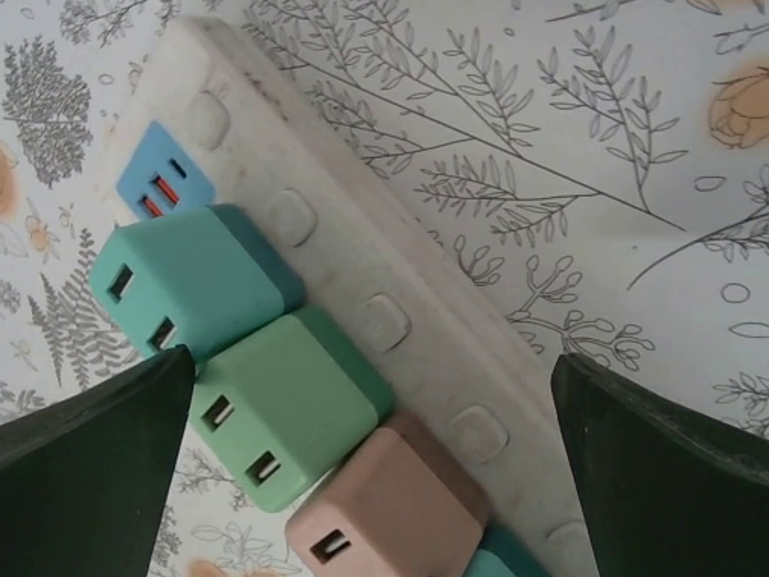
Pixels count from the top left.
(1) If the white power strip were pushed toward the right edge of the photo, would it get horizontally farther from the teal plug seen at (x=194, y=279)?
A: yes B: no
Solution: A
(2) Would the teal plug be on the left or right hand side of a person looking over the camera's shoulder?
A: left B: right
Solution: A
